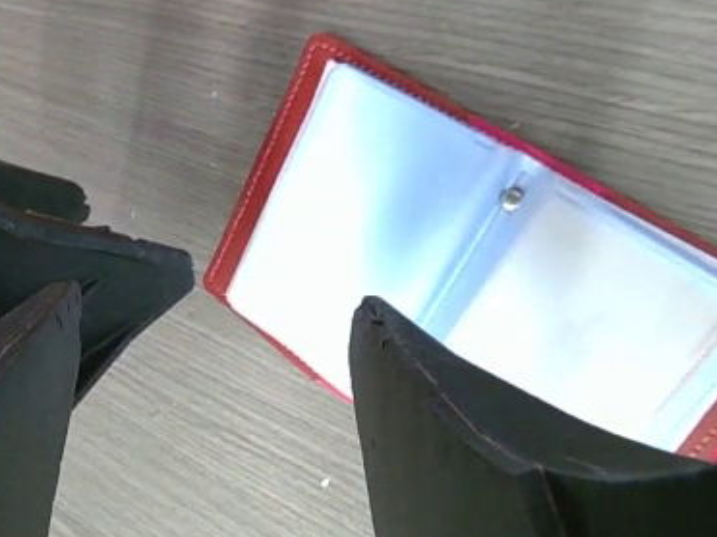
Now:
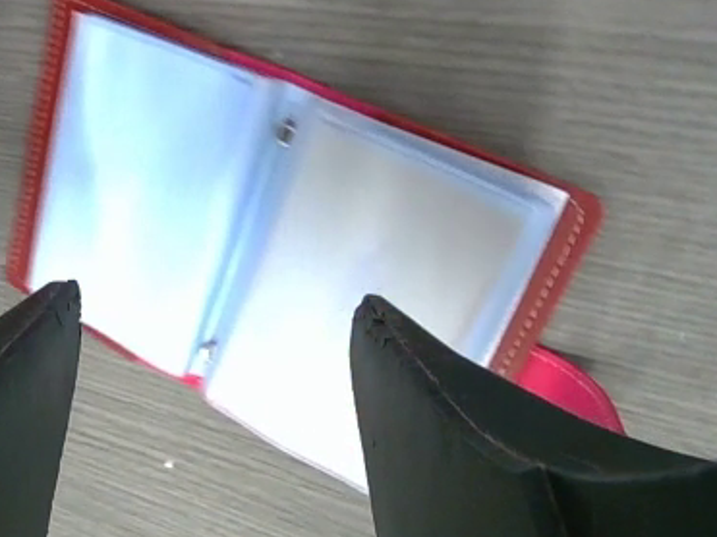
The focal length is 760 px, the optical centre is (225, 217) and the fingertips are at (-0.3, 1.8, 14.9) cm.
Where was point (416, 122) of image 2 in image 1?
[645, 209]
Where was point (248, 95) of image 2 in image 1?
[482, 158]
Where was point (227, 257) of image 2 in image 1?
[432, 301]
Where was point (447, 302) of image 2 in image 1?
[645, 379]
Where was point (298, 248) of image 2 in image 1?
[507, 304]
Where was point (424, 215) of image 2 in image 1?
[638, 295]
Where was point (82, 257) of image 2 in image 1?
[285, 278]
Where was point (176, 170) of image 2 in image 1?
[399, 214]
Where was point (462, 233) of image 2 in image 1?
[674, 318]
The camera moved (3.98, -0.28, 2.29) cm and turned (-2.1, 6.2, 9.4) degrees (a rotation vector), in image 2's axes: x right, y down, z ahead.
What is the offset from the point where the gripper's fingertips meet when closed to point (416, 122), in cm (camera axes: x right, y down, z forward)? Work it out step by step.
In image 1: (645, 209)
Lens distortion: small
Corrected for the turn = (645, 209) rotated by (2.1, -6.2, -9.4) degrees = (536, 124)
Parallax in x = 536 − 416 = 120 px
Pixels from centre = 536 − 225 = 311 px
Depth = (focal length × move right − pixels from centre × move ahead) ÷ parallax = (760 × 3.98 − 311 × 2.29) ÷ 120 = (3024.8 − 712.19) ÷ 120 = 2312.61 ÷ 120 = 19.3 cm
Right of the camera = (x − centre x) × depth ÷ focal length = (416 − 225) × 19.3 ÷ 760 = 4.9 cm
Down from the camera = (y − centre y) × depth ÷ focal length = (122 − 217) × 19.3 ÷ 760 = -2.4 cm
Offset = (right, down, depth) − fingertips = (4.9, -2.4, 19.3) − (-0.3, 1.8, 14.9) = (5.2, -4.2, 4.4) cm
Would closing now pinch that exact spot? no
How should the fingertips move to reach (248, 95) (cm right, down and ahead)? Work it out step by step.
In image 1: (482, 158)
Lens distortion: small
Corrected for the turn = (482, 158) rotated by (2.1, -6.2, -9.4) degrees = (380, 98)
Parallax in x = 380 − 248 = 132 px
Pixels from centre = 380 − 225 = 155 px
Depth = (focal length × move right − pixels from centre × move ahead) ÷ parallax = (760 × 3.98 − 155 × 2.29) ÷ 132 = (3024.8 − 354.95) ÷ 132 = 2669.85 ÷ 132 = 20.2 cm
Right of the camera = (x − centre x) × depth ÷ focal length = (248 − 225) × 20.2 ÷ 760 = 0.6 cm
Down from the camera = (y − centre y) × depth ÷ focal length = (95 − 217) × 20.2 ÷ 760 = -3.2 cm
Offset = (right, down, depth) − fingertips = (0.6, -3.2, 20.2) − (-0.3, 1.8, 14.9) = (0.9, -5.0, 5.3) cm
Would closing now pinch that exact spot? no
